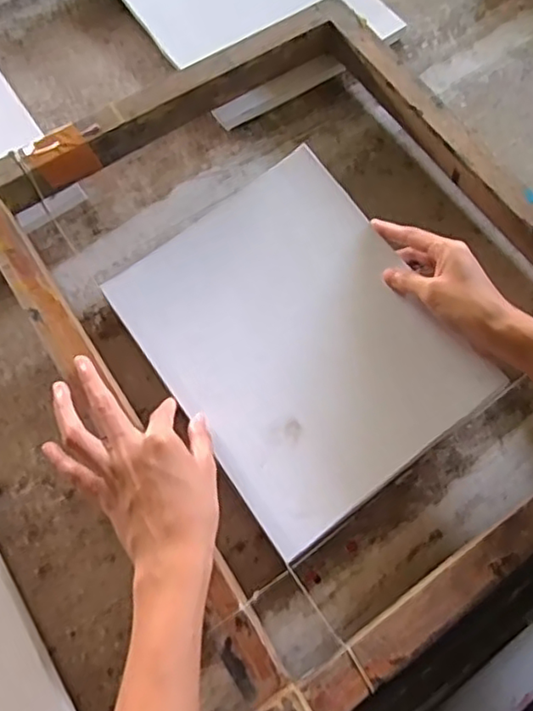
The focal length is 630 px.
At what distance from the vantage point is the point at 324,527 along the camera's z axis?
1.516 feet

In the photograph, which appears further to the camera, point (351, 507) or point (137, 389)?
point (137, 389)

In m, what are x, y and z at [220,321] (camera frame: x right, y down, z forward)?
(-0.037, -0.030, 0.523)

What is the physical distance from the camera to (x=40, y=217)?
585 mm

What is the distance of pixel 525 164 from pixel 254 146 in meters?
0.264

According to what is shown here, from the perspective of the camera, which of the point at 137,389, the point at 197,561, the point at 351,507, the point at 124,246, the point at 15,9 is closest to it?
the point at 197,561

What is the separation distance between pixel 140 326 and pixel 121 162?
0.183 m

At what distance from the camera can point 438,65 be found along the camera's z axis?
61.4 cm

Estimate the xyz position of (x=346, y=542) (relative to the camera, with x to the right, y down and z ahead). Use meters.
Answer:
(0.061, 0.138, 0.475)

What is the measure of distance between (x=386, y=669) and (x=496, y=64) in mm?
570

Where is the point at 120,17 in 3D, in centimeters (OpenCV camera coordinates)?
(-15.7, -36.8, 67.0)

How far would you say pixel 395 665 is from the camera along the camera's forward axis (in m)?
0.401

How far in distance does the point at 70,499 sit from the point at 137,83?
0.413m

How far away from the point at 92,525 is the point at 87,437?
9.1 centimetres

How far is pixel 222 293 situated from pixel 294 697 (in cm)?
29.5

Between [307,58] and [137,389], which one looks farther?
[307,58]

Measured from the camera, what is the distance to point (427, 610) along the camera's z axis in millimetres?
408

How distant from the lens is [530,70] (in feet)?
1.990

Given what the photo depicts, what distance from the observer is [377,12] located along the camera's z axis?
0.629 m

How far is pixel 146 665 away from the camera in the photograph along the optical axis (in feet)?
1.189

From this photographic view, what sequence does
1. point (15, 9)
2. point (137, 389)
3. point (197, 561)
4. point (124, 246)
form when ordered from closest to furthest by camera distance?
1. point (197, 561)
2. point (137, 389)
3. point (124, 246)
4. point (15, 9)

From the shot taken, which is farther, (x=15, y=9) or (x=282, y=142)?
(x=15, y=9)

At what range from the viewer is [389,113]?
0.585m
